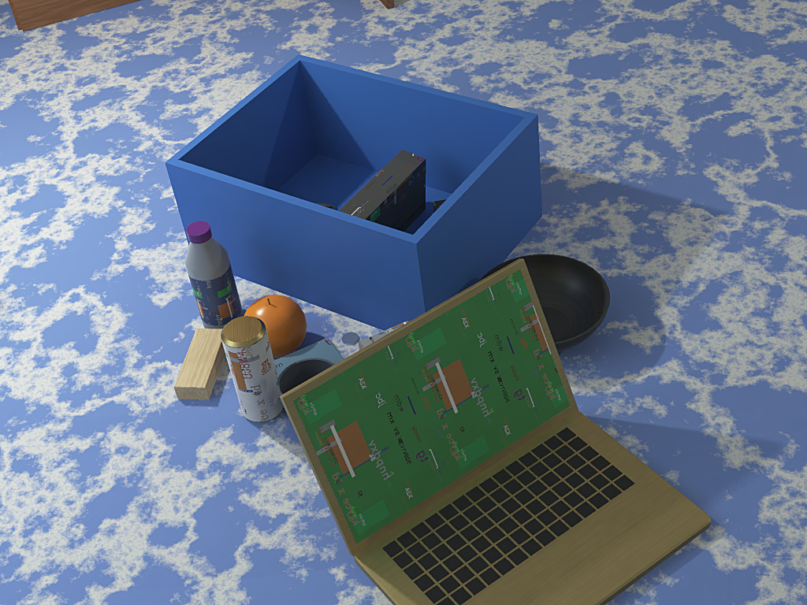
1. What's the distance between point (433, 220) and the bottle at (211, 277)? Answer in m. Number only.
0.3
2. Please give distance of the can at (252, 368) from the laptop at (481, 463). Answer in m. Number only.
0.3
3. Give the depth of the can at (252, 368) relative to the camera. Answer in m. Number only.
1.4
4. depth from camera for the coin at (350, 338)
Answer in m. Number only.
1.6
